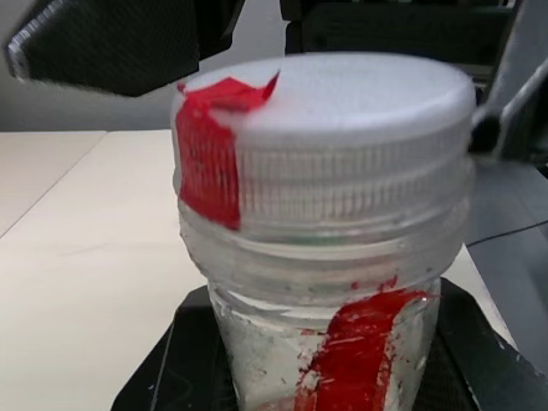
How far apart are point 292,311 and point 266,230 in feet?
0.035

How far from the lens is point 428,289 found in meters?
0.060

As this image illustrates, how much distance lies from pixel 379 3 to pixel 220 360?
0.085 meters

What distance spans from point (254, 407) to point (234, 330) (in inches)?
0.49

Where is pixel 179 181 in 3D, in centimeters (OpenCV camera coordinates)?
(-1.2, -0.3, 6.1)

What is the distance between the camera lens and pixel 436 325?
0.212 feet

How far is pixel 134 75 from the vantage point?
93 millimetres

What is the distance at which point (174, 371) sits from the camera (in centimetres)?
6.1

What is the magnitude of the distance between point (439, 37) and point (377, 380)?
7.5 cm

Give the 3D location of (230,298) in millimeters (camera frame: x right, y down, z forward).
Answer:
(-5, 12, 61)

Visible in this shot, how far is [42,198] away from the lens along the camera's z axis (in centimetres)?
48.5

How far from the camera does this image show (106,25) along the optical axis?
0.083 m

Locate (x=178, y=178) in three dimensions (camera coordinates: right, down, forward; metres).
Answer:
(-0.012, -0.003, 0.062)

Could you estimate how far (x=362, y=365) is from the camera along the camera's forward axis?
0.060 meters

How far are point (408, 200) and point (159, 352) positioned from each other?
3.7 centimetres

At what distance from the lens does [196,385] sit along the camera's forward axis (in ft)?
0.192

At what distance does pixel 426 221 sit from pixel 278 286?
0.018 metres

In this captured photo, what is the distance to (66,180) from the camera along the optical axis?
52.1cm
